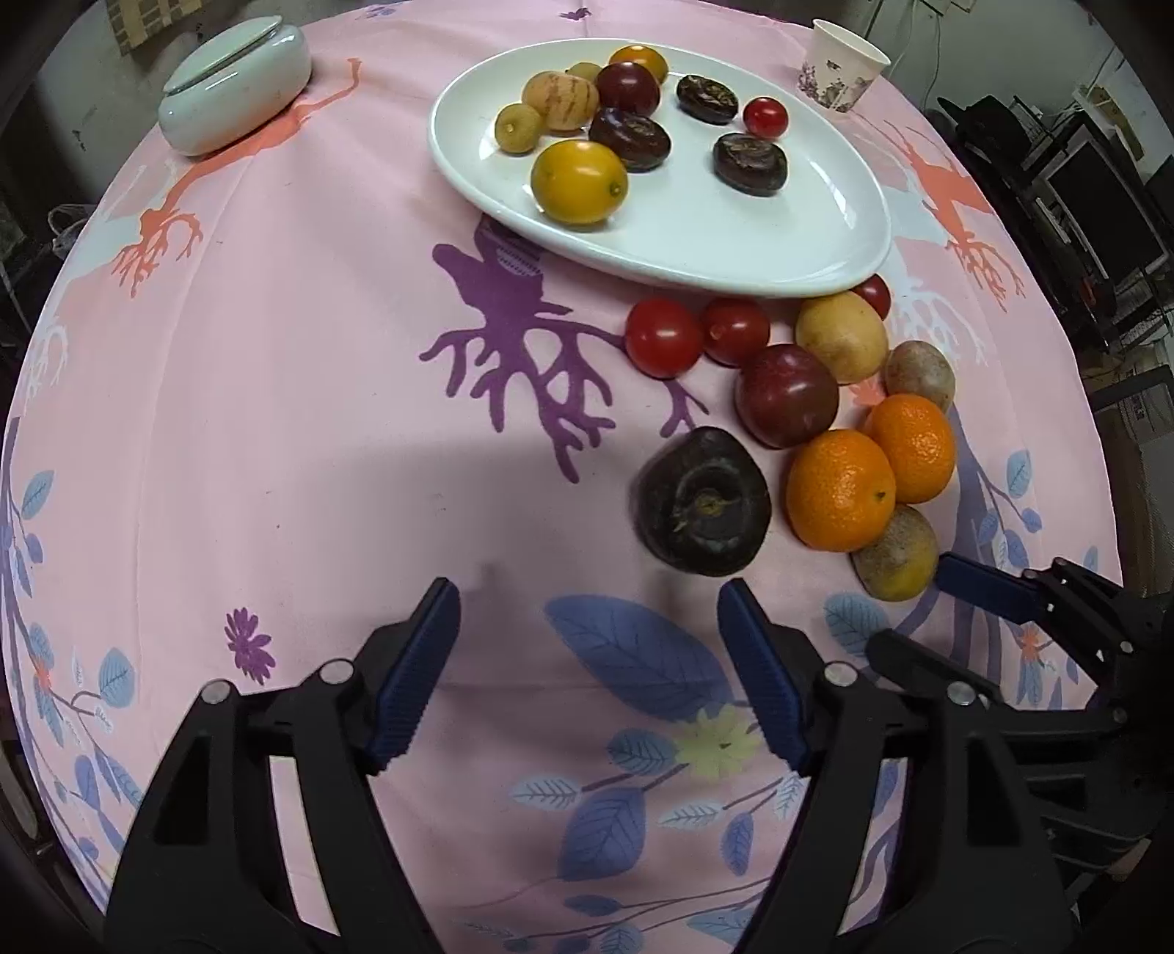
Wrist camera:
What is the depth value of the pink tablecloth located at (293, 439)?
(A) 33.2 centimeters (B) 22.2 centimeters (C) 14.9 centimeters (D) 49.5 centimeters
C
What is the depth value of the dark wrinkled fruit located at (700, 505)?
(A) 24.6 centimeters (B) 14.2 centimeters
B
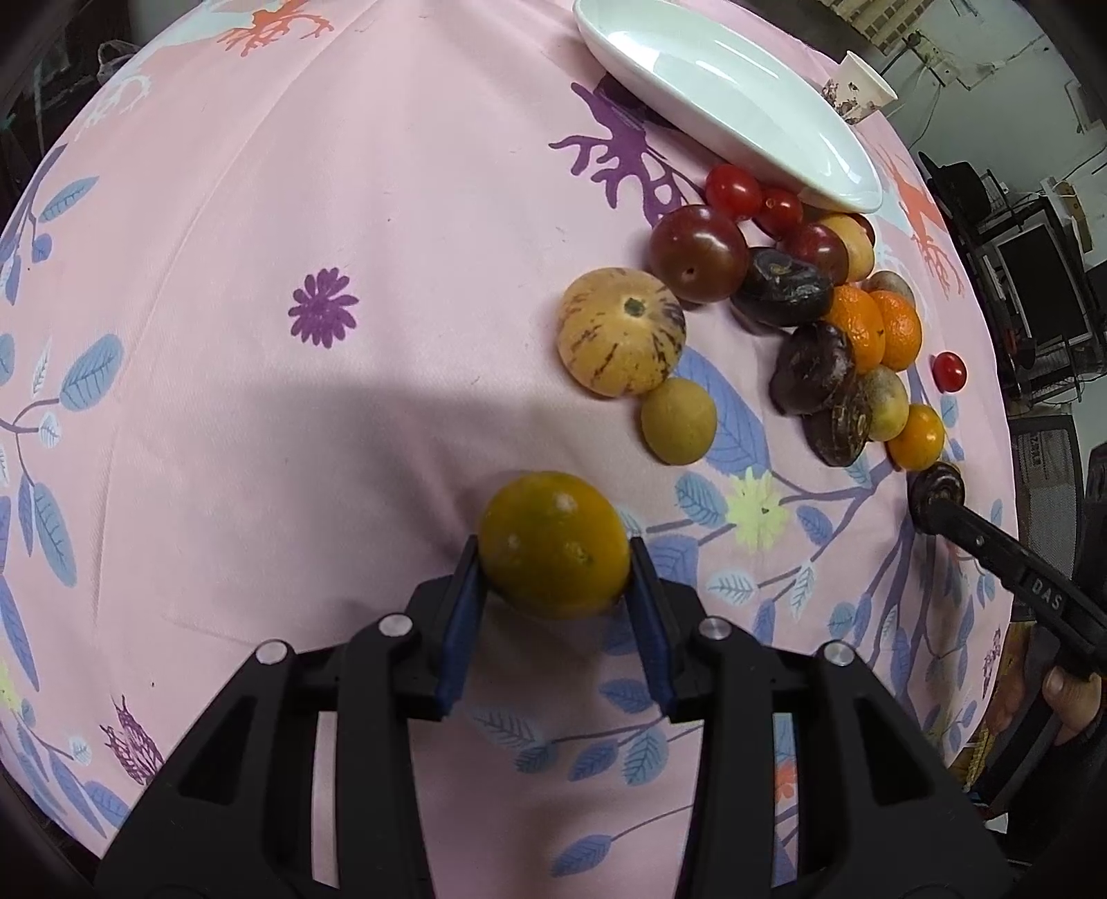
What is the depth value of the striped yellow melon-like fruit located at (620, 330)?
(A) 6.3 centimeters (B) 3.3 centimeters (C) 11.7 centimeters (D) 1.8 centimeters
C
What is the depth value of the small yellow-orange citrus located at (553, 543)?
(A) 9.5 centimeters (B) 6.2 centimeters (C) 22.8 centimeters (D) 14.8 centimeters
A
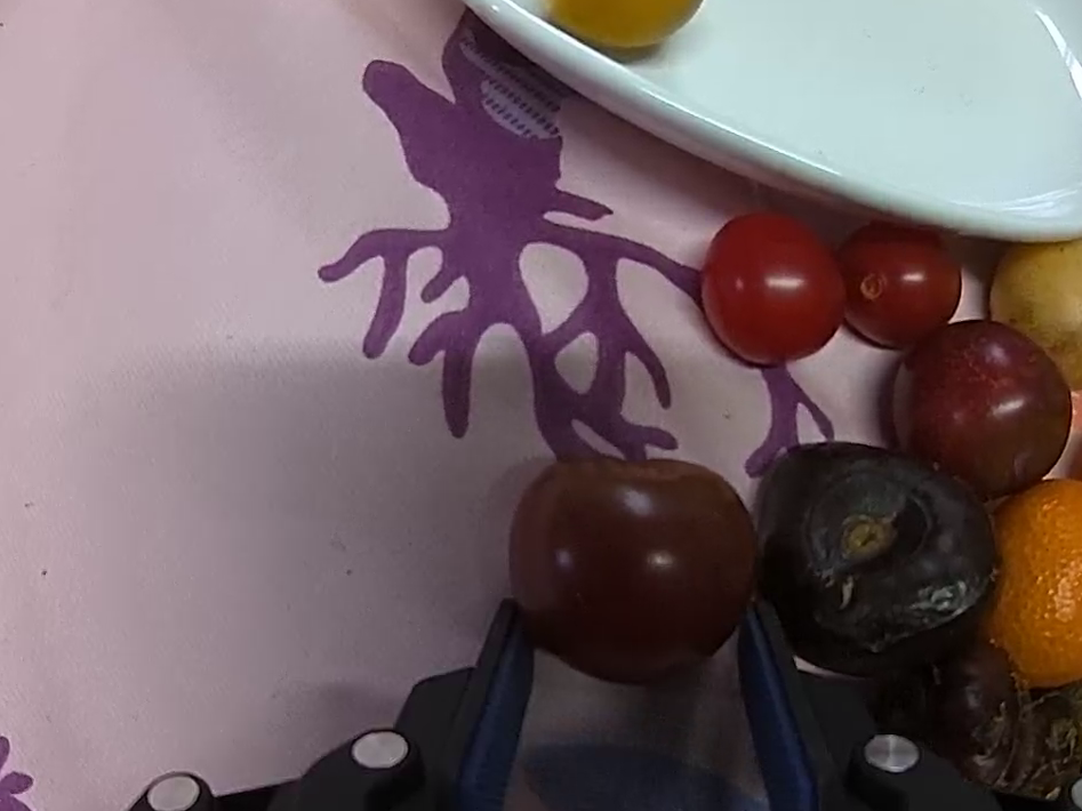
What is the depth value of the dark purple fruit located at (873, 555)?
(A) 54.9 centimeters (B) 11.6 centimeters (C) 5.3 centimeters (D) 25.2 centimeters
B
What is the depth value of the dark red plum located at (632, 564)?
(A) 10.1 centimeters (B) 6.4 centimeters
A
